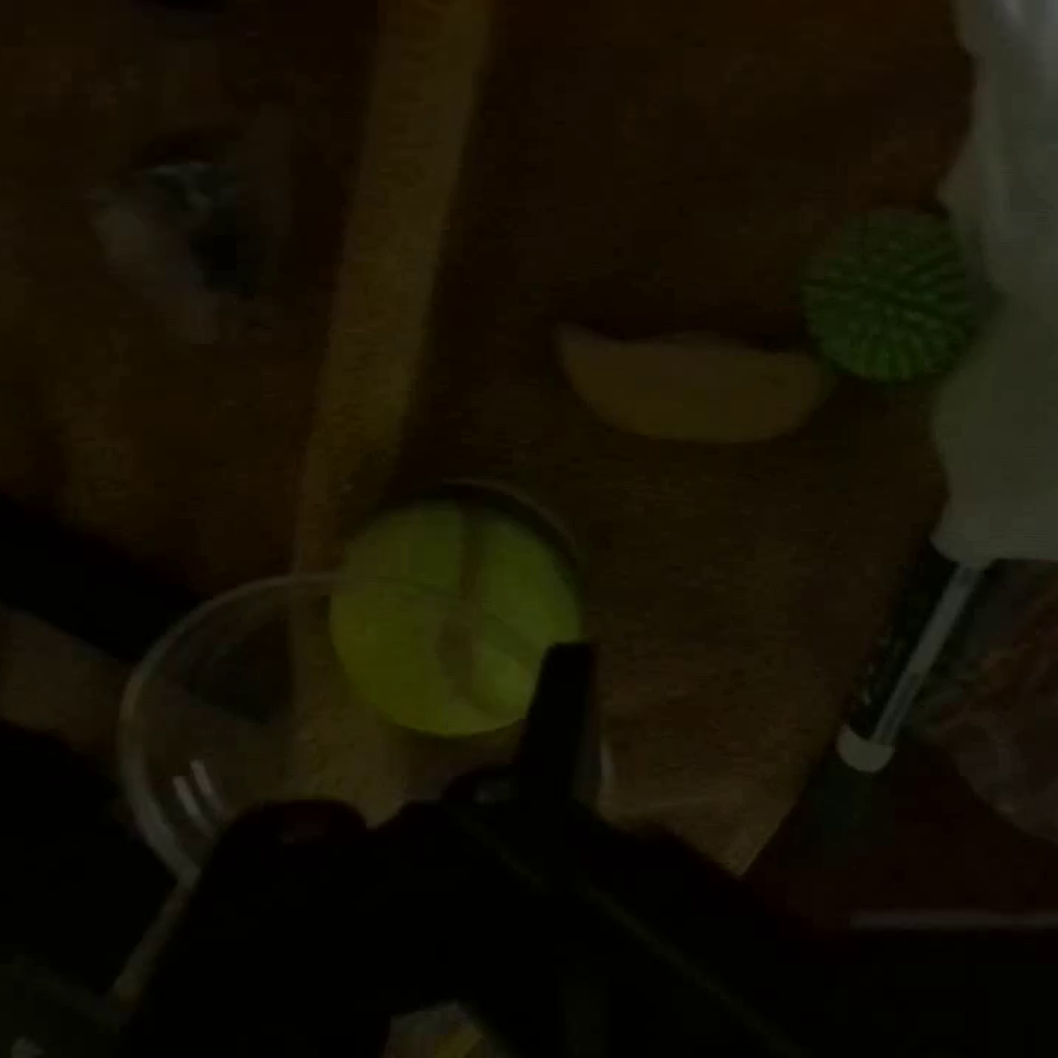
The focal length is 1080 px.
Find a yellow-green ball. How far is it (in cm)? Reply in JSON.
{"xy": [457, 592], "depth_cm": 24.5}
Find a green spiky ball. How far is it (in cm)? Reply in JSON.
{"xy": [895, 299], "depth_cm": 23.2}
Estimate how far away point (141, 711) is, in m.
0.20
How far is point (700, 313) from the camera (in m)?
0.26
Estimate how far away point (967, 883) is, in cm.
35.9
